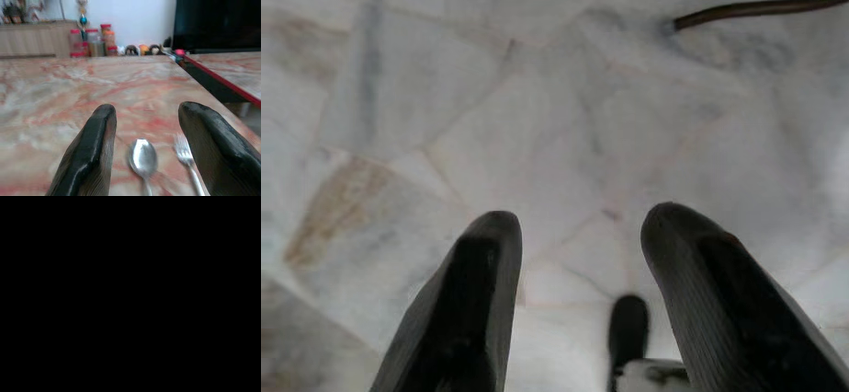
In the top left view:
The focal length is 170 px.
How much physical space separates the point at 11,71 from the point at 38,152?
0.614 metres

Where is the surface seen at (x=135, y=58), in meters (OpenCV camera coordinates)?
(0.025, -0.203, 0.883)

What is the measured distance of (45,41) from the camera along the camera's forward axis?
3.209ft

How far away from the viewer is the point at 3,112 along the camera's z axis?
397mm

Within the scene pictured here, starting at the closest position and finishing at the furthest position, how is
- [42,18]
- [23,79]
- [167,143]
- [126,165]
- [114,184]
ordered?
1. [114,184]
2. [126,165]
3. [167,143]
4. [23,79]
5. [42,18]

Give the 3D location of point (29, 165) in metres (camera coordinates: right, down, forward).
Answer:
(-0.155, 0.106, 0.252)

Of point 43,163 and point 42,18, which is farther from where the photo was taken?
point 42,18

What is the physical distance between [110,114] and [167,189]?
177 millimetres

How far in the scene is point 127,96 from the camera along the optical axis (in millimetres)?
455

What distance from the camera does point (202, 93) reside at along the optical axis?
466 mm

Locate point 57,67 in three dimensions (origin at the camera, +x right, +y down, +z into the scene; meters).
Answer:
(-0.327, -0.129, 0.739)

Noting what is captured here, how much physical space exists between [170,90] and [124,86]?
0.142 m

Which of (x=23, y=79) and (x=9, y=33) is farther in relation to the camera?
(x=9, y=33)

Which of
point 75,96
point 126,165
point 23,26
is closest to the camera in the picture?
point 126,165

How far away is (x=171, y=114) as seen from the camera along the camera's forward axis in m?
0.370

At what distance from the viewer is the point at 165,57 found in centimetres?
88.6

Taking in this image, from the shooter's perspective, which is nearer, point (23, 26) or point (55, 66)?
point (55, 66)

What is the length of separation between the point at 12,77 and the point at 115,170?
60.4 cm

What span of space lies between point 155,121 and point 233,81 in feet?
1.165

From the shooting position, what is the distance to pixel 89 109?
1.305 ft

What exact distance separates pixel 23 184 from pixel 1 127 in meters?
0.179

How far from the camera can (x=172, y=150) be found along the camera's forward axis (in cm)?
27.2

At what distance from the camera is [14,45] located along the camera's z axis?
98.3 cm
